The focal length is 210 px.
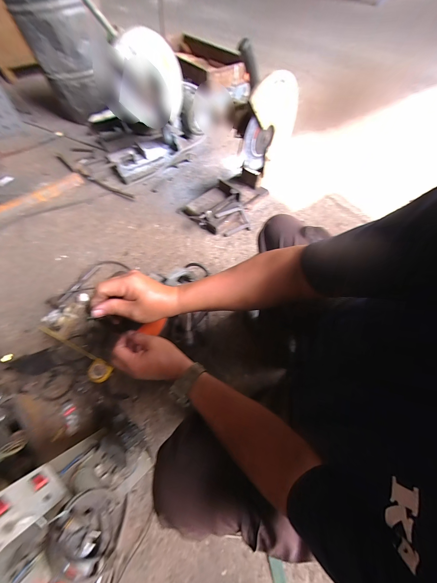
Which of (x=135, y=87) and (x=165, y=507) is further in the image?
(x=135, y=87)

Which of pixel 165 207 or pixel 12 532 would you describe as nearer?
pixel 12 532

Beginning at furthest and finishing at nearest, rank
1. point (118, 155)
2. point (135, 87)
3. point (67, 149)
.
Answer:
point (67, 149), point (118, 155), point (135, 87)

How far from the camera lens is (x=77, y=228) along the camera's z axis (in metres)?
1.194

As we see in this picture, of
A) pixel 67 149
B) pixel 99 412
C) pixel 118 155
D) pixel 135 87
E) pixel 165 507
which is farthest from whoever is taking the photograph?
pixel 67 149

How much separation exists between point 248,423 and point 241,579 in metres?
0.599

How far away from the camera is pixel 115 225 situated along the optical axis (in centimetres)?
119.8

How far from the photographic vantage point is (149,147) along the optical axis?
1.400m

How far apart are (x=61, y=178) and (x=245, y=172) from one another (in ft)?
3.787

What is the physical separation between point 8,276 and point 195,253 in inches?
35.67

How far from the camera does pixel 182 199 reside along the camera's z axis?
4.293 feet

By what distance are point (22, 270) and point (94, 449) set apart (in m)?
0.941

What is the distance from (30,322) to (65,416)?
44.4cm

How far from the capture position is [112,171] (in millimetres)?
1372

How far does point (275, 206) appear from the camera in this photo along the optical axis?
48.35 inches

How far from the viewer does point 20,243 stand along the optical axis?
112.4 cm

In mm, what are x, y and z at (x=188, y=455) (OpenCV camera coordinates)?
(-45, 247, 323)

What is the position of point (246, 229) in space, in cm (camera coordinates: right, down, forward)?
(14.9, -33.5, 115.2)

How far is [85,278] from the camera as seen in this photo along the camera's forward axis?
101.0cm

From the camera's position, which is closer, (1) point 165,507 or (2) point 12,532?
(1) point 165,507

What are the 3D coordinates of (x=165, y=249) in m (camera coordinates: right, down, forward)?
(-0.279, -0.221, 1.115)

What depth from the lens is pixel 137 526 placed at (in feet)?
1.993

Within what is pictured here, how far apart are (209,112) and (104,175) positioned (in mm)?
790
